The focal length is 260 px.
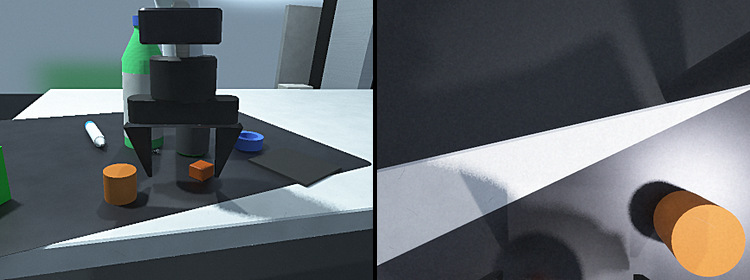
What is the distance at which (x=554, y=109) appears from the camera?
887mm

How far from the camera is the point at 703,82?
1.909 ft

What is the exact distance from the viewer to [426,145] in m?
0.919

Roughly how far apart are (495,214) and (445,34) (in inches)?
36.20

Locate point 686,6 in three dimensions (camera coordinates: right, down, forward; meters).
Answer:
(0.402, -0.439, 0.851)

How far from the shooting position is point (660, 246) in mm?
158

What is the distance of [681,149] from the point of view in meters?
0.156

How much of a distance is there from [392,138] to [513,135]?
1.395ft

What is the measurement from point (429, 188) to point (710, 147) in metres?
0.175

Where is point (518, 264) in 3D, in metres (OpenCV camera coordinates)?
(-0.028, 0.078, 0.164)

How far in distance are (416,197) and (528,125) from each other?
0.731 meters

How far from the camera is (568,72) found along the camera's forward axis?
88.1cm

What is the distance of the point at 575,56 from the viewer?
87.8 centimetres

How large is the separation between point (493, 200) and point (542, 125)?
731 mm

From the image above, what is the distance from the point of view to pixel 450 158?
0.166 m

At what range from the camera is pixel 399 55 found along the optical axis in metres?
0.919

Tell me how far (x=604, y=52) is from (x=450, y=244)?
81.7 centimetres

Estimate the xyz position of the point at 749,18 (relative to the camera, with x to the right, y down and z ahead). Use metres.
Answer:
(0.606, -0.395, 0.838)
